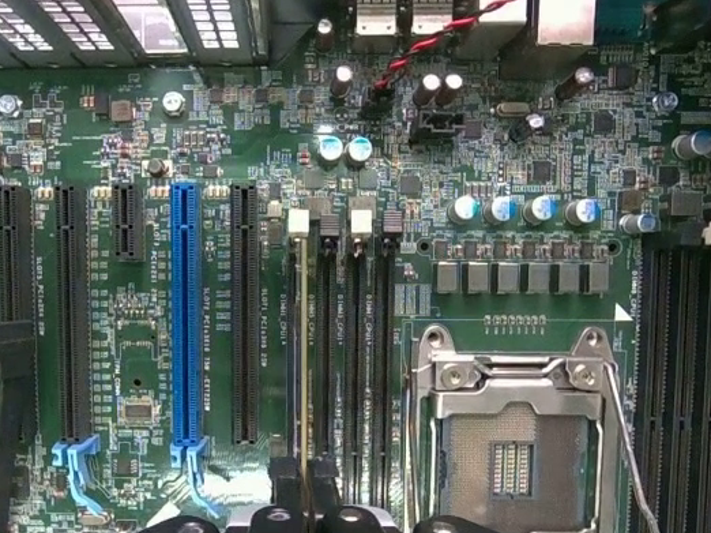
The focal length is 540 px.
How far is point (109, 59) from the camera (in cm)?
18.2
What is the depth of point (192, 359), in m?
0.185
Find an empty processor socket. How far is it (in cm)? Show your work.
Position in the image: (518, 453)
Endpoints: (429, 438), (615, 443)
Size in the image = sqrt((615 - 429)^2 + (443 - 438)^2) = 186 px
Actual size ≈ 6.7 cm
Depth = focal length * actual size / size in the image = 540 * 6.7 / 186 = 19.5 cm
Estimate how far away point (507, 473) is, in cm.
19.1
